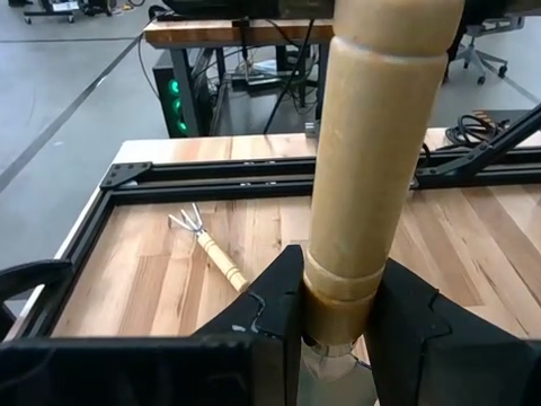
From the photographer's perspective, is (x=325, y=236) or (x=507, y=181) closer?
(x=325, y=236)

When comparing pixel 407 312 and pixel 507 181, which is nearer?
pixel 407 312

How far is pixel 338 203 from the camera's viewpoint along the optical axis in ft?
0.215

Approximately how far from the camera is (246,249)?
1.497 ft

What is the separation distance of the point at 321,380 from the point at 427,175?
48.5cm

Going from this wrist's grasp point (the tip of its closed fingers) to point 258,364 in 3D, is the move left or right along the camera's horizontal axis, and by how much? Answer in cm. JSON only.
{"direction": "left", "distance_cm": 2.1}

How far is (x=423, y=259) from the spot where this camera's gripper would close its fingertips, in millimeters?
362

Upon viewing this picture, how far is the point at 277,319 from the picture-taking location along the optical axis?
0.064m

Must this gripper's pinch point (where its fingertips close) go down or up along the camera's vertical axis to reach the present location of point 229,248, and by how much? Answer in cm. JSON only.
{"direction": "down", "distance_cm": 3.7}

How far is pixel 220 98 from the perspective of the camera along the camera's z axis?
100.83 inches

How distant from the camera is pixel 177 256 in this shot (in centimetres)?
45.4

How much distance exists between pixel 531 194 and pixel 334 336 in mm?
565

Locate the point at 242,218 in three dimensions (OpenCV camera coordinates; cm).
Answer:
(-3.6, 2.1, 50.4)

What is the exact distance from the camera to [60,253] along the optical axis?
0.455 m

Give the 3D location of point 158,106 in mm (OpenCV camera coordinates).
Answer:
(-865, -750, 2930)

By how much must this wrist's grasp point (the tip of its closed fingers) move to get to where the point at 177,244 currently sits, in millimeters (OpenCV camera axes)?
(-136, 32, 364)

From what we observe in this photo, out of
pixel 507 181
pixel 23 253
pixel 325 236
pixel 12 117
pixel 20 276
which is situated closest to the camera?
pixel 325 236

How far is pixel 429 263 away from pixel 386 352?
1.269 feet

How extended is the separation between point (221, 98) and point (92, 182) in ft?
3.311

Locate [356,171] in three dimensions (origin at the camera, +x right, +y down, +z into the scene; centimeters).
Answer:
(1.5, -0.5, 6.0)

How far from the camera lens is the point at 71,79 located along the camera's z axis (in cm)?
348.5

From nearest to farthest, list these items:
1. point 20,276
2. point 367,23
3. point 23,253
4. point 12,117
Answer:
point 367,23
point 20,276
point 23,253
point 12,117

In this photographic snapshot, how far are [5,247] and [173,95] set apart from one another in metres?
1.122

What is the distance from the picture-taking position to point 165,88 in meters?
2.143

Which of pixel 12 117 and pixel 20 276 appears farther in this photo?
pixel 12 117

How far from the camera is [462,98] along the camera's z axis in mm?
2825

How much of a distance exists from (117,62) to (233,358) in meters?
4.332
